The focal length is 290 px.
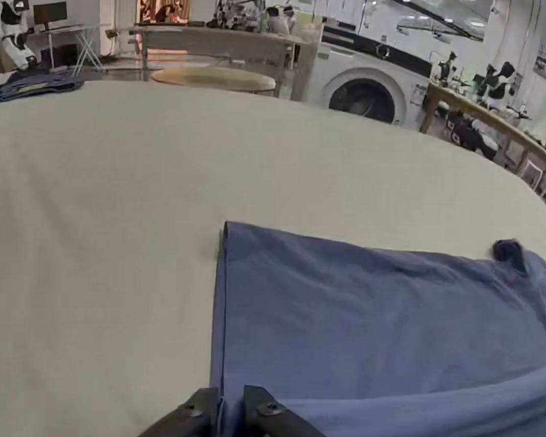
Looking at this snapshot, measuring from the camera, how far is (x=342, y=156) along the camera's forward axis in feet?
1.830

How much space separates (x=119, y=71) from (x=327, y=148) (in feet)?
14.604

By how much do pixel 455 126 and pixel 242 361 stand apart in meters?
4.948

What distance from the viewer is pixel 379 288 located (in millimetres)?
285

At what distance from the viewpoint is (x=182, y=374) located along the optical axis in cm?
17.6

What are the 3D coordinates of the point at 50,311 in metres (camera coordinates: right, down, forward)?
(-0.176, 0.070, 0.177)

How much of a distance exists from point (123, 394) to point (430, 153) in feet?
2.908

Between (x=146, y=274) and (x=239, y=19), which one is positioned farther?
(x=239, y=19)

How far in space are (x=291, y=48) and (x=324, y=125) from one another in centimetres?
85.7

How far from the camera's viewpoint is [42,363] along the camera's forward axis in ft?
0.473

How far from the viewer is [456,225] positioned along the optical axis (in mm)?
462

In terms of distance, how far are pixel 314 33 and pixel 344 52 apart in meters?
0.162

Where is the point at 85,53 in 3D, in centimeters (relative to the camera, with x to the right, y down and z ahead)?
(-253.7, -252.9, 322.1)

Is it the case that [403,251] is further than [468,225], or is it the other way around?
[468,225]

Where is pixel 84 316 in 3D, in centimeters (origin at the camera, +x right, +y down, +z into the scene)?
(-14.6, 7.4, 18.4)

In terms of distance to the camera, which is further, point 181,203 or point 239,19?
point 239,19

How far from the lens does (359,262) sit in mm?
303

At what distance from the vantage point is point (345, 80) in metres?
1.300

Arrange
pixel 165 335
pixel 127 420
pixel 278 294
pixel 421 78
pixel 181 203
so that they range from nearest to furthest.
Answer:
pixel 127 420 → pixel 165 335 → pixel 278 294 → pixel 181 203 → pixel 421 78

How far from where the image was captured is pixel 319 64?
1.248 metres

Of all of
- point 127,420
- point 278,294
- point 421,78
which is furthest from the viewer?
point 421,78

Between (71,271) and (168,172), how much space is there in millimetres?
193

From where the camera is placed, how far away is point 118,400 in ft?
0.479
